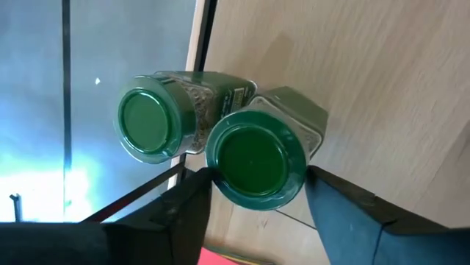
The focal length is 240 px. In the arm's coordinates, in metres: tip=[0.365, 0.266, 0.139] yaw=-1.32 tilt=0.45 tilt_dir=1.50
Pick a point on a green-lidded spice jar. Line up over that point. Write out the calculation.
Green-lidded spice jar: pixel (265, 140)
Where the gripper would land: (258, 176)
Gap right in the picture ≈ 0.008 m
Gap up in the picture ≈ 0.021 m
Picture right, in the arm's axes = (cos(yaw), sin(yaw)) = (cos(-1.32), sin(-1.32)) = (0.248, -0.969)
Picture up, in the arm's axes = (-sin(yaw), cos(yaw)) = (0.969, 0.248)
Move = gap right · picture right + gap up · picture up = 0.008 · (0.248, -0.969) + 0.021 · (0.969, 0.248) = (0.022, -0.003) m
Goal = tip + move = (0.365, 0.266) + (0.022, -0.003) = (0.387, 0.263) m
Length of the move = √(0.022² + (-0.003)²) = 0.022 m
Lined up before moving (within 0.02 m)? 0.022 ≥ 0.02, so no
